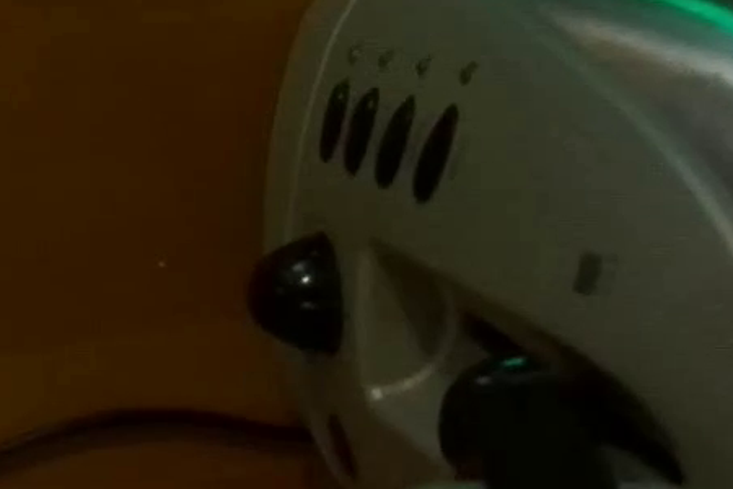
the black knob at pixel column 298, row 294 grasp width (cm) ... 2.0
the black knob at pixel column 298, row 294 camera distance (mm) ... 245
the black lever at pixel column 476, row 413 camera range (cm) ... 15.8
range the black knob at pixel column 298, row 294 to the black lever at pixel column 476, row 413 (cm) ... 9.2
